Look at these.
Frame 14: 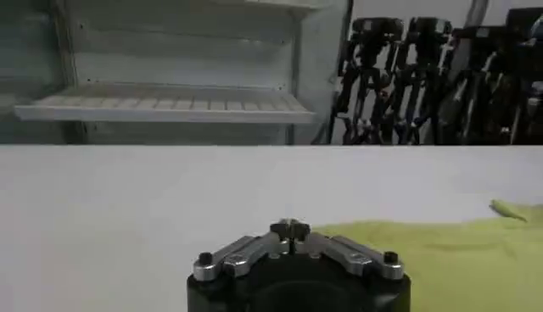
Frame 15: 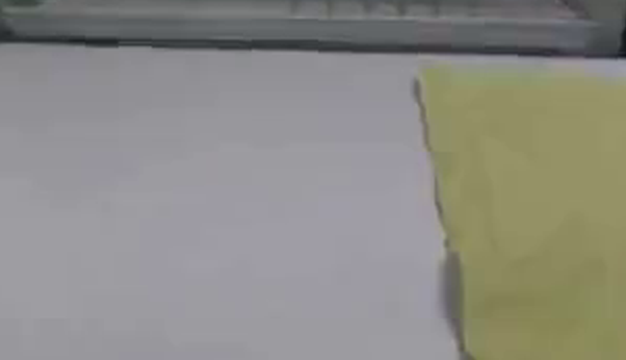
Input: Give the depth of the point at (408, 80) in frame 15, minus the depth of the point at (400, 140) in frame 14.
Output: -24.0 inches
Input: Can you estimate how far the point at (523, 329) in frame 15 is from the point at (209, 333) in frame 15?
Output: 4.9 inches
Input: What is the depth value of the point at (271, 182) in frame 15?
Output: 16.0 inches
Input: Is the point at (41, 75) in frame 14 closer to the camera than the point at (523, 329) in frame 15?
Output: no
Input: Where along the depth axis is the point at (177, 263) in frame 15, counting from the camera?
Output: 12.8 inches
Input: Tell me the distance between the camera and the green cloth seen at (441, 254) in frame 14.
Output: 11.0 inches
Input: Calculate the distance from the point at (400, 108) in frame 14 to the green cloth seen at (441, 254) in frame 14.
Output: 40.5 inches
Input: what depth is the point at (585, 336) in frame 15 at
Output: 10.1 inches
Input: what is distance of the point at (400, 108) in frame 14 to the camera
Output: 46.7 inches
